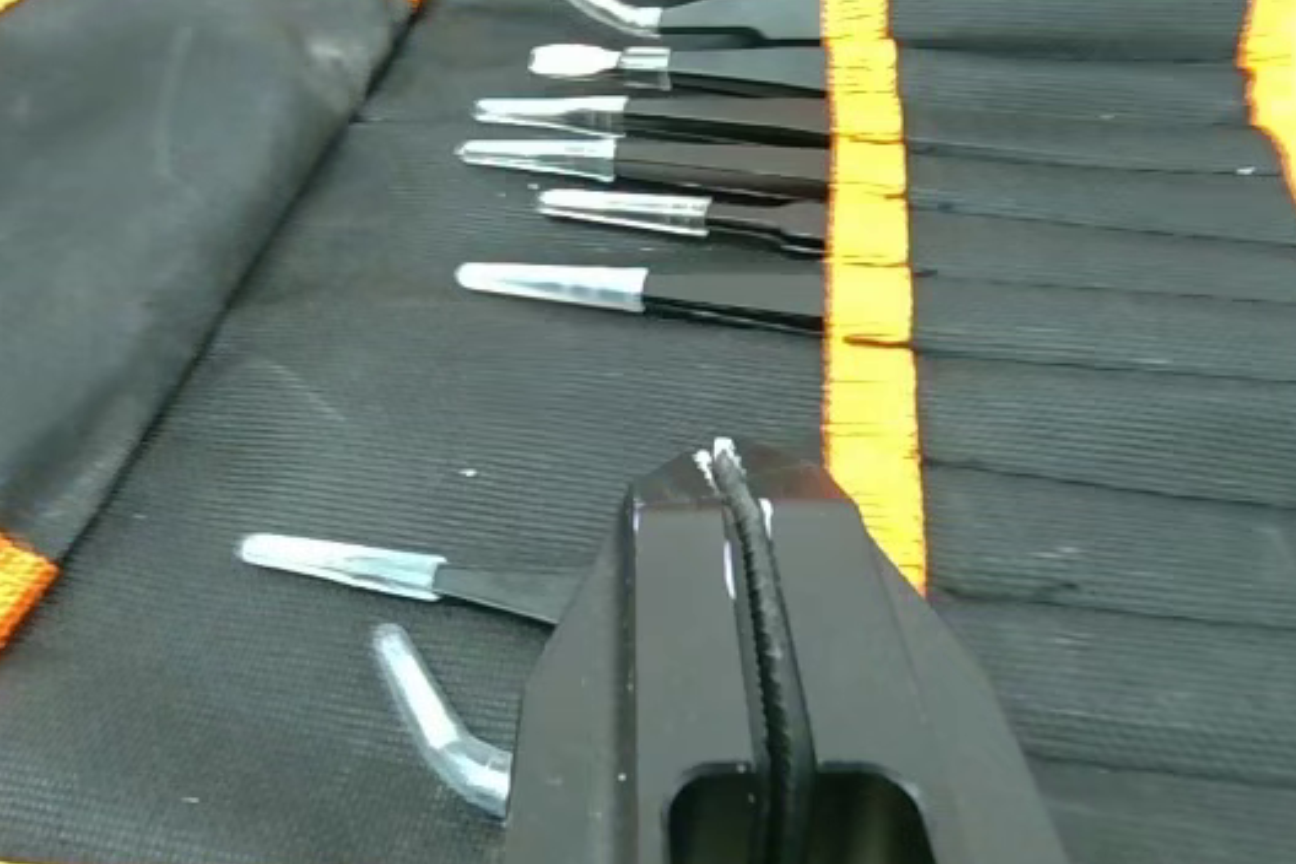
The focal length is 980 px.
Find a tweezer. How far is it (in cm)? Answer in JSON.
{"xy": [784, 173], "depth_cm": 14.5}
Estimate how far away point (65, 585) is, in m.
0.11
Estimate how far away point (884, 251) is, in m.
0.13
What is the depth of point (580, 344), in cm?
12.7
